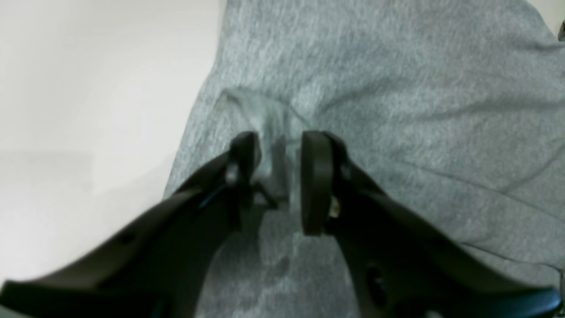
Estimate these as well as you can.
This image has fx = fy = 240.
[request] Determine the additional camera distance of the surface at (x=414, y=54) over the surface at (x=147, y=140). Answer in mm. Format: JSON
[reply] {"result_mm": 51}
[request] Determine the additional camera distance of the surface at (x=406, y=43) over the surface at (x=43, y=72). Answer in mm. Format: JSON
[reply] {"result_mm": 67}
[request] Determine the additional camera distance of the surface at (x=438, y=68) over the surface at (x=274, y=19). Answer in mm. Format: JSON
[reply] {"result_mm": 48}
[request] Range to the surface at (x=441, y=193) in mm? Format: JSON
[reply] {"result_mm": 175}
